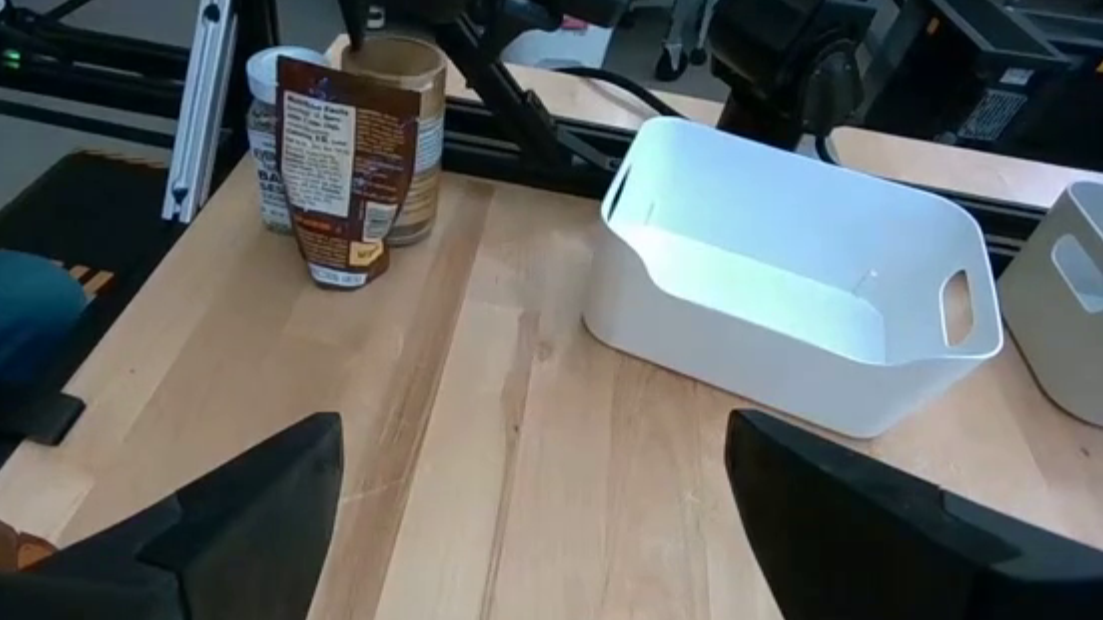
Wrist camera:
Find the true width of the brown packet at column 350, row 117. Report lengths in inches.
2.9 in.

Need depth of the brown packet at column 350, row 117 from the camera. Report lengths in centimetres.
33.2 cm.

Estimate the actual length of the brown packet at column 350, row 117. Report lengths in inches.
4.7 in.

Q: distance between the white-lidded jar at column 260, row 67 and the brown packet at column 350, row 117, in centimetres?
5.9 cm.

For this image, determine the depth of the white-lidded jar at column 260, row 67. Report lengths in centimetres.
34.2 cm.

